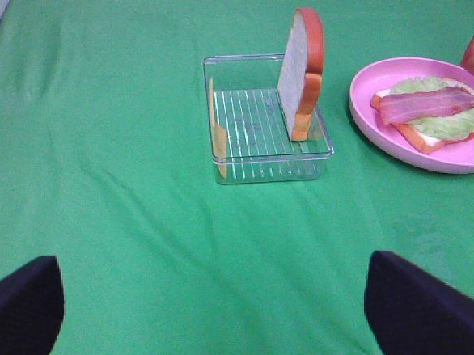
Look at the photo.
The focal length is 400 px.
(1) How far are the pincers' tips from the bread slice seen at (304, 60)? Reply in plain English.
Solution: The bread slice seen at (304, 60) sits 36.4 cm from the gripper's fingertips.
